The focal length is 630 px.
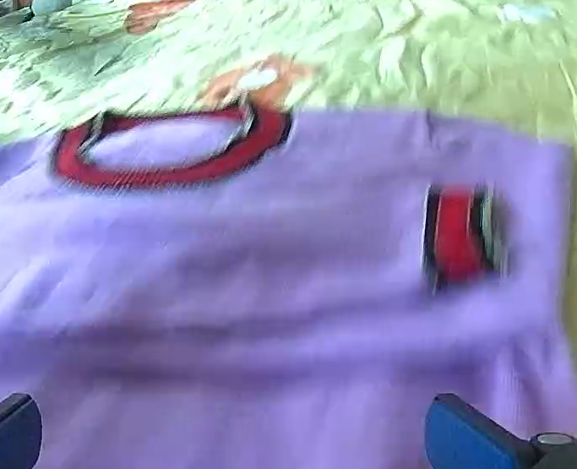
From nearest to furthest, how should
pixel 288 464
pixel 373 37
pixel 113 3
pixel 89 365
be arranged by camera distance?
pixel 288 464, pixel 89 365, pixel 373 37, pixel 113 3

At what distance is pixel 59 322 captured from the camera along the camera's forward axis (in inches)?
10.62

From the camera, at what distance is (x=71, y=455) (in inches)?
8.52

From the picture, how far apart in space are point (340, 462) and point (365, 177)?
0.583 ft

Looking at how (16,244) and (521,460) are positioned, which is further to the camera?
(16,244)

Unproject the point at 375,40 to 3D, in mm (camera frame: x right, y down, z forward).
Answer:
(78, -170, 533)

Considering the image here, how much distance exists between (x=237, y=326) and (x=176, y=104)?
27.2 centimetres

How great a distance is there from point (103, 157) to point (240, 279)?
17.6cm

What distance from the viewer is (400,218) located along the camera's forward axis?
301mm

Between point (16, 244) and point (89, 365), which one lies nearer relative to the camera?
point (89, 365)

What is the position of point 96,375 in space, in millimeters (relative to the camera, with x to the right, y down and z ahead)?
(-79, 59, 249)

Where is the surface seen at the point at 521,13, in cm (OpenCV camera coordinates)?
(22.3, -20.9, 54.6)

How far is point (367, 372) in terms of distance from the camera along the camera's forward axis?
0.757 ft

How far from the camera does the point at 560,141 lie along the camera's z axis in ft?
1.089

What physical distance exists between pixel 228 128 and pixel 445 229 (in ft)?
0.619

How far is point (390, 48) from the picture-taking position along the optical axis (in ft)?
1.666

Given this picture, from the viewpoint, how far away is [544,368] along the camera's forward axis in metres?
0.206

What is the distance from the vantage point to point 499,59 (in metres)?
0.460

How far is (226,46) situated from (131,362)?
407mm

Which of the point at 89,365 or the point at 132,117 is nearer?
the point at 89,365

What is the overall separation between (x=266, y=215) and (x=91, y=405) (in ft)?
0.441

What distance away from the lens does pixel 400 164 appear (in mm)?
345

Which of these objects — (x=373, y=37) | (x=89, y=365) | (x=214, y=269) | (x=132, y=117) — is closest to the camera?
(x=89, y=365)
